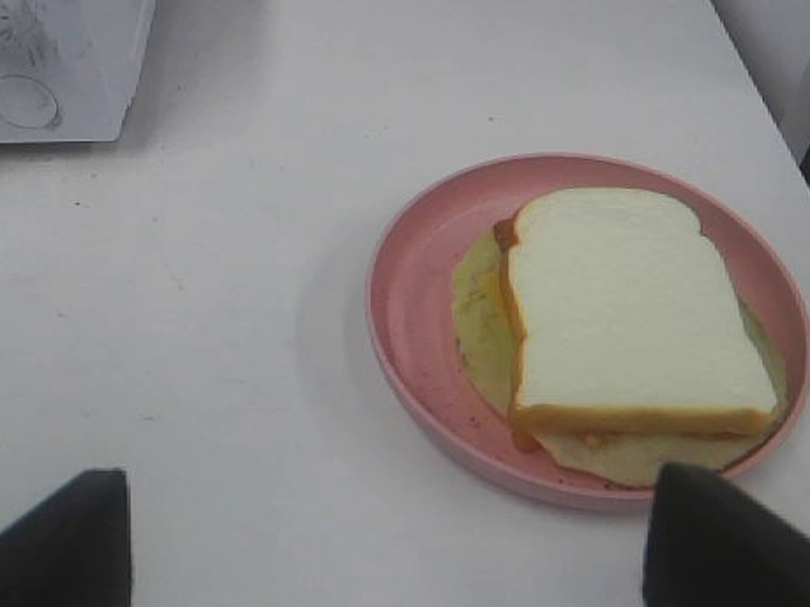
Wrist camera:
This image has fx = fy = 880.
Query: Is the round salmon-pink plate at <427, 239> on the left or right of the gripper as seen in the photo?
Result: right
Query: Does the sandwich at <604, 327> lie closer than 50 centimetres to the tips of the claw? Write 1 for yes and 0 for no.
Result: 1
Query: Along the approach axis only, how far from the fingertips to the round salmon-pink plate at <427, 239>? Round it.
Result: roughly 34 centimetres
